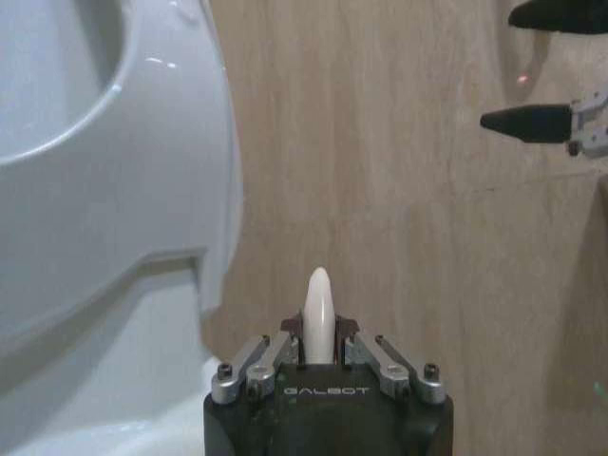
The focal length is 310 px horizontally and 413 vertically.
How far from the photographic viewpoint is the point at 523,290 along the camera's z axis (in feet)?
1.314

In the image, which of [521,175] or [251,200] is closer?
[521,175]

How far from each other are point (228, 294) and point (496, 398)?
18.05 inches

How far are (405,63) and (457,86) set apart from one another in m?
0.086

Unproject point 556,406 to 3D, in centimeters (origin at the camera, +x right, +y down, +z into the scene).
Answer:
(31.4, 15.8, 38.0)

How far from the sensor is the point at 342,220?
1.683 feet

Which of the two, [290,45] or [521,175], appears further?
[290,45]

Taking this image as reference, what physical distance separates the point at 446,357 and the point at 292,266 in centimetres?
26.8

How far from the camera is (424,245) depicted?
0.457 meters

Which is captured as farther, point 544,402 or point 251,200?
point 251,200

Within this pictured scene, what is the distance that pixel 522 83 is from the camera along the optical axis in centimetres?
41.5

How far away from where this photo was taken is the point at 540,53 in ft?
1.340

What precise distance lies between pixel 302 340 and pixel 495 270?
0.351 metres

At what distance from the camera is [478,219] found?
428 mm

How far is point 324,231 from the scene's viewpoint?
52.6 cm

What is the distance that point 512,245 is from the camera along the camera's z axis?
0.409 meters

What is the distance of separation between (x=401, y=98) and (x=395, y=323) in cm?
26.5

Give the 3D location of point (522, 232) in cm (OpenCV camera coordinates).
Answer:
(28.9, -0.5, 40.5)

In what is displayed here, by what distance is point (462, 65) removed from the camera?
449 millimetres

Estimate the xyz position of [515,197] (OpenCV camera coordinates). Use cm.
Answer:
(28.4, -4.1, 41.1)

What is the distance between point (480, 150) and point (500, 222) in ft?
0.267
